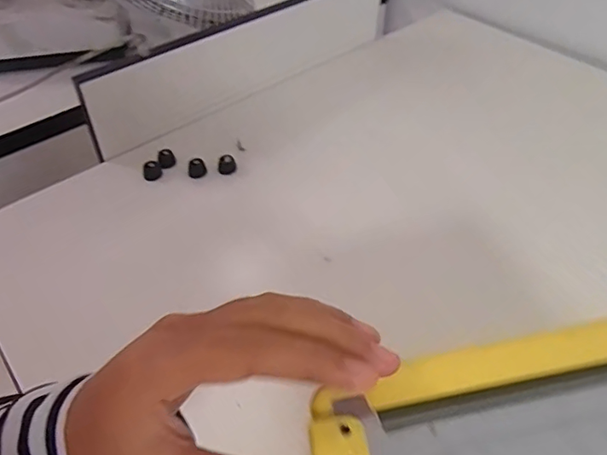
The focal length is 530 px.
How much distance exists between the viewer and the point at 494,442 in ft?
0.57

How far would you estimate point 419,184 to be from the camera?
0.58 m

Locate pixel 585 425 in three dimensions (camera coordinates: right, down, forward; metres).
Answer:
(0.092, 0.065, 0.178)

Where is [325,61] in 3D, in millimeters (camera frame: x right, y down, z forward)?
(27, -211, 678)

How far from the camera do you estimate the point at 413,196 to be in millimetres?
570

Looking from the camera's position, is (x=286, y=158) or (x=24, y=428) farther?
(x=286, y=158)

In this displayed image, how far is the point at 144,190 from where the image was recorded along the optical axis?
1.740ft

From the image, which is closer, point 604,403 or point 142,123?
point 604,403

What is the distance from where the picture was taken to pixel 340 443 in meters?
0.17

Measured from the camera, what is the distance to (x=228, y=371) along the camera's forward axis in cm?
16.9

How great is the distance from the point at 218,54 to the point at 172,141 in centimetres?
10.9

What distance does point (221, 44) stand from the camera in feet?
1.87

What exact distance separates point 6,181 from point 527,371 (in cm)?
62.5

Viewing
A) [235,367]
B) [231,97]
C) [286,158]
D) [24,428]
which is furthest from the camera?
[231,97]

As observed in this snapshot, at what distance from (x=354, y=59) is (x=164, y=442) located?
0.63 meters

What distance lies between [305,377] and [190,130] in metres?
0.48

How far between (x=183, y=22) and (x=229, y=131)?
0.497ft

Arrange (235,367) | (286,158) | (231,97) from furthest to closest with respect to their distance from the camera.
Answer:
(231,97) > (286,158) > (235,367)

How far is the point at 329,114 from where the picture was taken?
604 mm

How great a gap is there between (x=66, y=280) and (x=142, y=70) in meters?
0.23

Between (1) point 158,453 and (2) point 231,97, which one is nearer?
(1) point 158,453

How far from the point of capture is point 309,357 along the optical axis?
0.555ft

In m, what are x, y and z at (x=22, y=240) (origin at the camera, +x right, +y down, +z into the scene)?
(-0.283, 0.013, 0.525)
